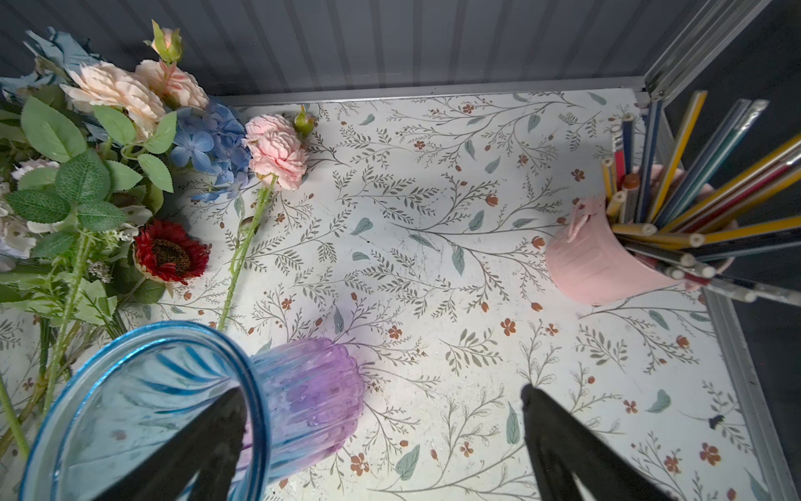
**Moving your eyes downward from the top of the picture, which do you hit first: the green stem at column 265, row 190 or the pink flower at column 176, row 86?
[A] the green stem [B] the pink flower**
[B]

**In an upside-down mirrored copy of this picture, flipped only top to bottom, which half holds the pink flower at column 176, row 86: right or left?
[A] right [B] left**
[B]

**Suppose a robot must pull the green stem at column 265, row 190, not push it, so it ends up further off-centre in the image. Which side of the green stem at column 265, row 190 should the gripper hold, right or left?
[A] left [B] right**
[A]

